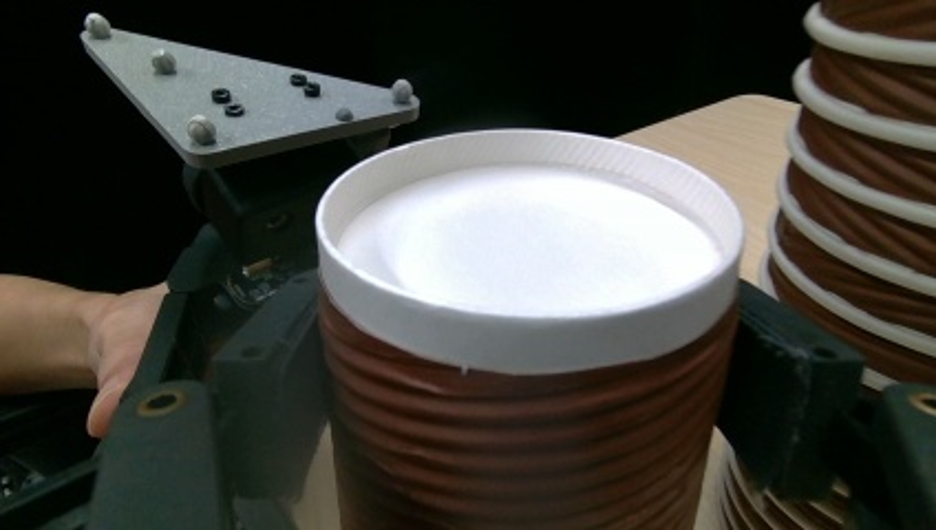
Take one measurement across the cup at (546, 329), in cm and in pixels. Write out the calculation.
Physical size ≈ 6.0 cm
Endpoints: (323, 329), (734, 329)
Size in pixels = 734 − 323 = 411 px
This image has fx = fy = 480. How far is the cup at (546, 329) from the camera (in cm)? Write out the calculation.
Depth = focal length × physical size / size in pixels = 480 × 6.0 / 411 = 7.0 cm
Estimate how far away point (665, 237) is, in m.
0.08
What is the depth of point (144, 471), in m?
0.05
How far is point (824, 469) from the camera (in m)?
0.07
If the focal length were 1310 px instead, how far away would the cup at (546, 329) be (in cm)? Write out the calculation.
Depth = focal length × physical size / size in pixels = 1310 × 6.0 / 411 = 19.1 cm
